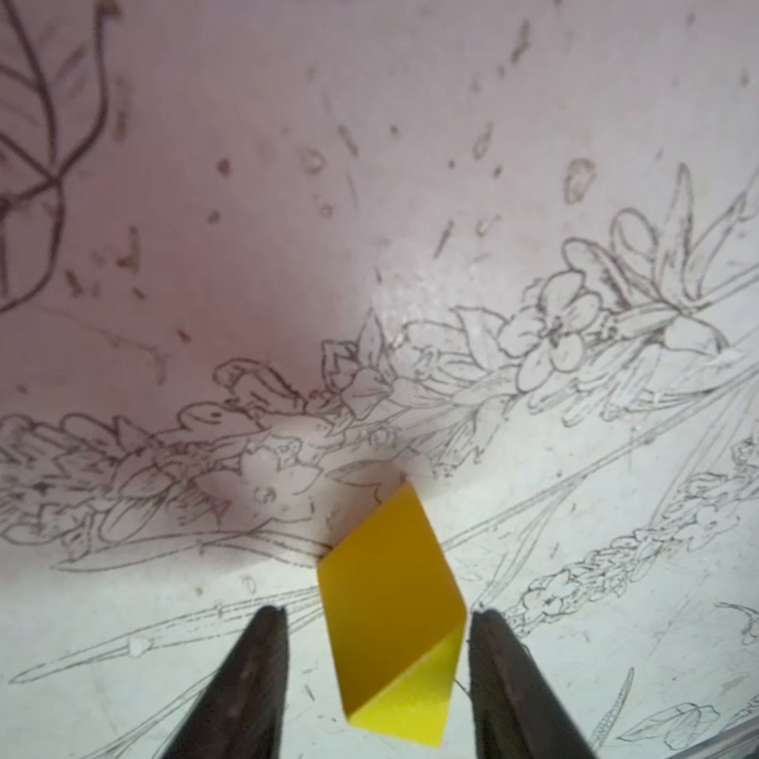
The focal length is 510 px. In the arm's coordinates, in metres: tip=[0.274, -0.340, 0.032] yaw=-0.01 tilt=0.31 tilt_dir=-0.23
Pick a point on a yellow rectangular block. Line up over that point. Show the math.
Yellow rectangular block: at (393, 600)
Going straight down, the gripper lands at: (382, 638)
Offset right in the picture ≈ 0.003 m
Offset up in the picture ≈ 0.007 m
Picture right, in the arm's axes = (cos(yaw), sin(yaw)) = (cos(-0.01), sin(-0.01)) = (1.000, -0.010)
Picture up, in the arm's axes = (-sin(yaw), cos(yaw)) = (0.010, 1.000)
Move = offset right * picture right + offset up * picture up = 0.003 * (1.000, -0.010) + 0.007 * (0.010, 1.000) = (0.003, 0.007) m
Target = tip + move = (0.274, -0.340) + (0.003, 0.007) = (0.277, -0.333) m
Distance to move = sqrt(0.003^2 + 0.007^2) = 0.008 m
Lined up before moving (within 0.02 m)? 0.008 < 0.02, so yes
